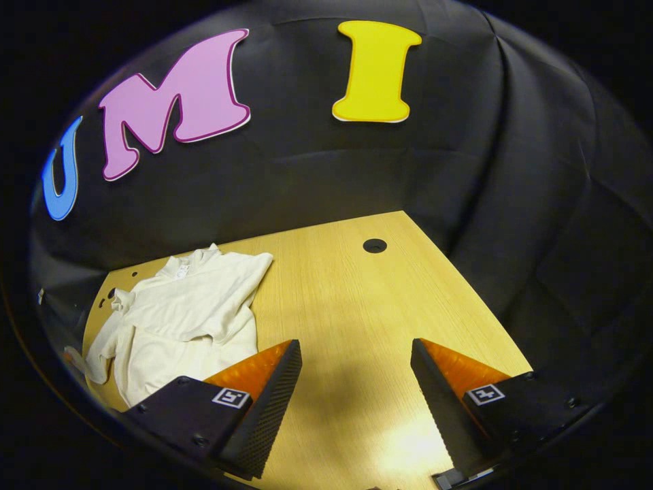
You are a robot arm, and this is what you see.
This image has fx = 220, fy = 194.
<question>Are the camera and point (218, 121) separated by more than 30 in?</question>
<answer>No.</answer>
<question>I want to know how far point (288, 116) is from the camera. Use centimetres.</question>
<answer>About 34.4 cm from the camera.</answer>
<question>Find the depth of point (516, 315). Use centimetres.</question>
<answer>I'd estimate 52.1 cm.</answer>
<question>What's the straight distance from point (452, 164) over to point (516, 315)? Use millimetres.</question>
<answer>Somewhere around 635 mm.</answer>
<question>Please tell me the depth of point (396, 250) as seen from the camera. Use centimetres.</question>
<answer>Maybe 48.4 cm.</answer>
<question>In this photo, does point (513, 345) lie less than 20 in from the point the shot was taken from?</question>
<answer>Yes.</answer>
